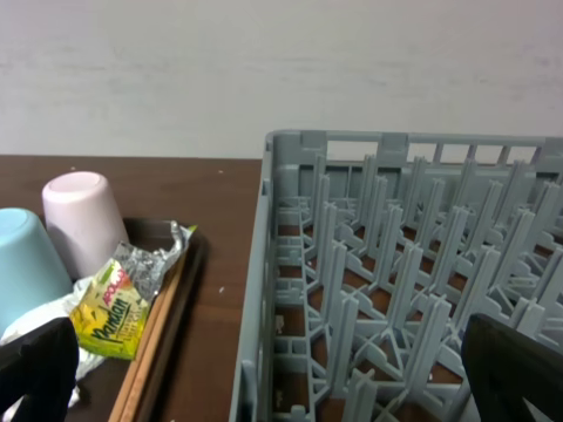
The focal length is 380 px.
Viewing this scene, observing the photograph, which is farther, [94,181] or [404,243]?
[404,243]

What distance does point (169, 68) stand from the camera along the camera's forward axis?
1.782 feet

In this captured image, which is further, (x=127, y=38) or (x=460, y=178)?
(x=127, y=38)

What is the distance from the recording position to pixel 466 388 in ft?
0.773

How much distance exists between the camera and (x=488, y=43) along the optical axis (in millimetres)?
532

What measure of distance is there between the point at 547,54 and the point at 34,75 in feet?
2.415

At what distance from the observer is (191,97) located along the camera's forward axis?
564mm

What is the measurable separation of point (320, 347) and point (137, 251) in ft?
0.604

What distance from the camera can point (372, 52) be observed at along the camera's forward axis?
0.535 meters

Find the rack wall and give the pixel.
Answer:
[273,235]

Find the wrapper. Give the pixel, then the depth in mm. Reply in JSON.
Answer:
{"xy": [121, 311], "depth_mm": 300}

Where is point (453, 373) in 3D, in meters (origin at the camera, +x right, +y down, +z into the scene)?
(0.121, 0.114, 0.270)

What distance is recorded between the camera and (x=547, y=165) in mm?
406

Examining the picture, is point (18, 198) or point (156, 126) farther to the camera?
point (156, 126)

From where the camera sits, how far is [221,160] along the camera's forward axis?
0.609 metres

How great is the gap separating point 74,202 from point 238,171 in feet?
0.920

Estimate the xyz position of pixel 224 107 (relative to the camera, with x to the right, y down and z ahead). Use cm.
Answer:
(-8.6, -15.7, 57.1)

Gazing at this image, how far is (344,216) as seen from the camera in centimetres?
44.9

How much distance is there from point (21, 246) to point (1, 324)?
6.5cm
